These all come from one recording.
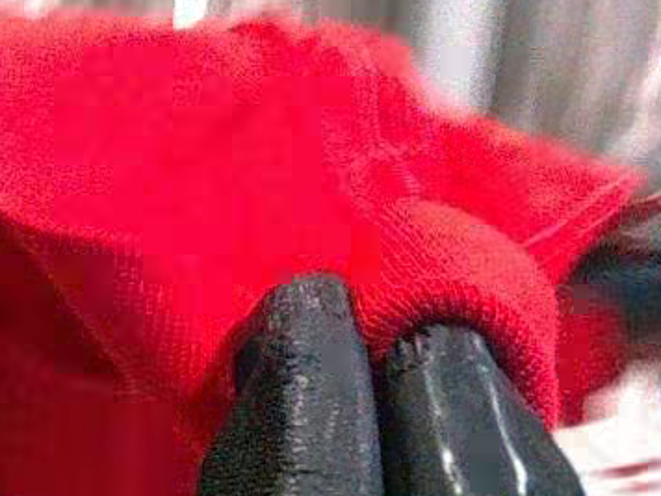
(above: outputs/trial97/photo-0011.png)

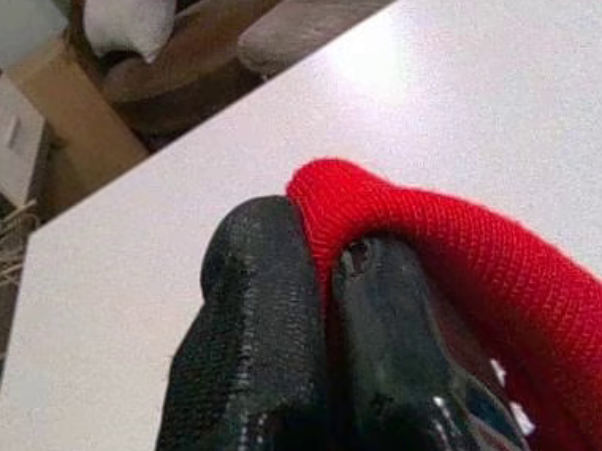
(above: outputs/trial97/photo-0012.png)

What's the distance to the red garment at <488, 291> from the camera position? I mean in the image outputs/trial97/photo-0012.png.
0.082 m.
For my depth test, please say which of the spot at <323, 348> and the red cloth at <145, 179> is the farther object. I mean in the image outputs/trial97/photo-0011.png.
The red cloth at <145, 179>.
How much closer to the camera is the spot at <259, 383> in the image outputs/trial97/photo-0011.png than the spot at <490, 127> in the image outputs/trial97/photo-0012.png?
0.346 m.
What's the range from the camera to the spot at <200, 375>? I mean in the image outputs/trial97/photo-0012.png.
0.064 m.
